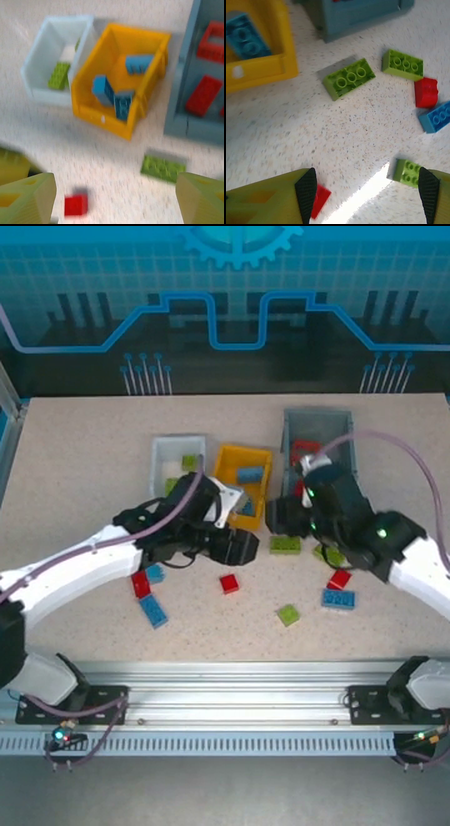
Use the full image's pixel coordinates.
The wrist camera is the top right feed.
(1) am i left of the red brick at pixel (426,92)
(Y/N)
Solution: Y
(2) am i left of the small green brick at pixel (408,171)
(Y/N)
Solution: Y
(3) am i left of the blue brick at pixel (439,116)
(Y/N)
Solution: Y
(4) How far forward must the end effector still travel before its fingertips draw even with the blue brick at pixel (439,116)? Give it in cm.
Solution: 18.7 centimetres
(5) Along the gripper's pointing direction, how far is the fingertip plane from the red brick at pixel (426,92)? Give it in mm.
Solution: 203 millimetres
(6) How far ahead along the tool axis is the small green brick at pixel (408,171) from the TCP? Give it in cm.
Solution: 11.8 centimetres
